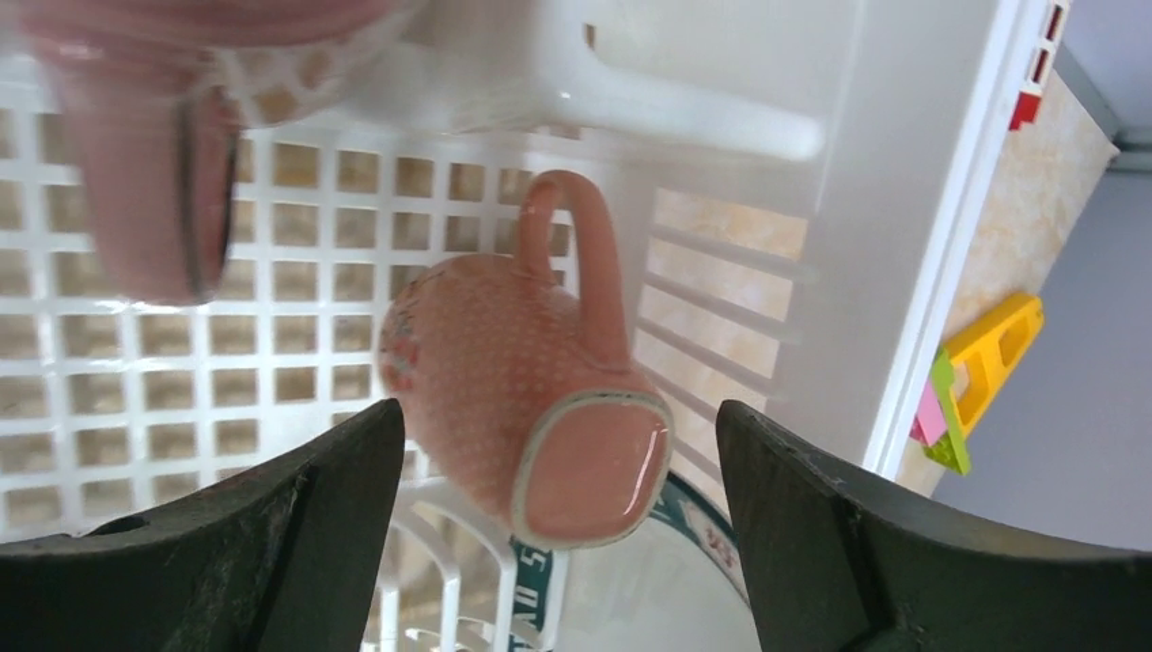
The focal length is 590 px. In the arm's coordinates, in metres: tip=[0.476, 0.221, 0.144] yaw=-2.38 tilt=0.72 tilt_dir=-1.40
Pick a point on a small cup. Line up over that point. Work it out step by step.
Small cup: at (516, 381)
Spot straight below the gripper: (560, 410)
Offset right in the picture ~ -0.007 m
Offset up in the picture ~ 0.005 m
Picture right, in the arm's axes = (cos(yaw), sin(yaw)) = (cos(-2.38), sin(-2.38)) = (-0.724, -0.690)
Picture up, in the arm's axes = (-sin(yaw), cos(yaw)) = (0.690, -0.724)
Move = offset right * picture right + offset up * picture up = -0.007 * (-0.724, -0.690) + 0.005 * (0.690, -0.724) = (0.009, 0.001) m
New position = tip + move = (0.476, 0.221) + (0.009, 0.001) = (0.485, 0.222) m
Distance to move = sqrt(0.009**2 + 0.001**2) = 0.009 m
Lined up to begin with (within 0.02 m)? 0.009 < 0.02, so yes
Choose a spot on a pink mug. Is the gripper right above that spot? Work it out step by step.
Pink mug: at (137, 177)
Spot straight below the gripper: (560, 410)
Offset right in the picture ~ -0.078 m
Offset up in the picture ~ 0.059 m
Picture right, in the arm's axes = (cos(yaw), sin(yaw)) = (cos(-2.38), sin(-2.38)) = (-0.724, -0.690)
Picture up, in the arm's axes = (-sin(yaw), cos(yaw)) = (0.690, -0.724)
Move = offset right * picture right + offset up * picture up = -0.078 * (-0.724, -0.690) + 0.059 * (0.690, -0.724) = (0.097, 0.011) m
New position = tip + move = (0.476, 0.221) + (0.097, 0.011) = (0.573, 0.232) m
Distance to move = sqrt(0.097**2 + 0.011**2) = 0.098 m
Lined up (within 0.02 m)? 0.098 >= 0.02, so no
